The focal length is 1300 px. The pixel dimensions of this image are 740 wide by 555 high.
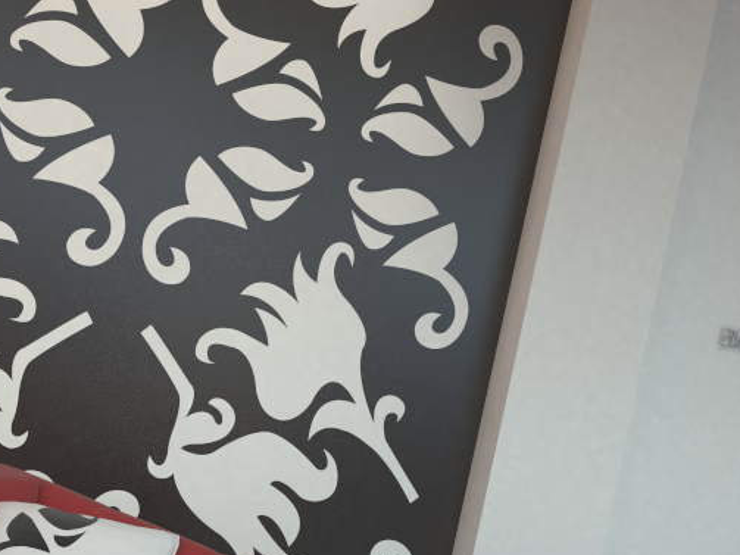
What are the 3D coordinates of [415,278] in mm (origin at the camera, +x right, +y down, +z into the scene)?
(143, 4, 4131)

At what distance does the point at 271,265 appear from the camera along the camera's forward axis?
4031 mm

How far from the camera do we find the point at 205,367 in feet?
13.1

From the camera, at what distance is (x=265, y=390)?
13.2ft

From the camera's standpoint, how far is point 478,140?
4182 mm

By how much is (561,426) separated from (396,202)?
857 mm

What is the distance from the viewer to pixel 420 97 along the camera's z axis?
4.14 meters

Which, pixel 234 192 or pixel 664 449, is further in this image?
pixel 664 449

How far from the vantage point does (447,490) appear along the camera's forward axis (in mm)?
4138

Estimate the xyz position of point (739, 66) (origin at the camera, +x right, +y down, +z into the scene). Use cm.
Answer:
(122, -70, 437)

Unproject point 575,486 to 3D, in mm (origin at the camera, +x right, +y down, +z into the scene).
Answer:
(625, 635, 4015)

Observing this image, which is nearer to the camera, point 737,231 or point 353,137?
point 353,137

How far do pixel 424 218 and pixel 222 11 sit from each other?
90 cm

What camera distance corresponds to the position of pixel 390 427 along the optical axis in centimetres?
410

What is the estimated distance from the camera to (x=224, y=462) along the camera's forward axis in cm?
399

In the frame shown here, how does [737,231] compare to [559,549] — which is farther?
[737,231]

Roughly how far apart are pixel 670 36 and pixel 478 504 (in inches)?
61.7

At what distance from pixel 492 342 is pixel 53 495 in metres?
1.69

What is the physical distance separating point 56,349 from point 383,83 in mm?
1308

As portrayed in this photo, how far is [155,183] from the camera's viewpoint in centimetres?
396

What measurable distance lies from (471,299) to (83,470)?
132 cm
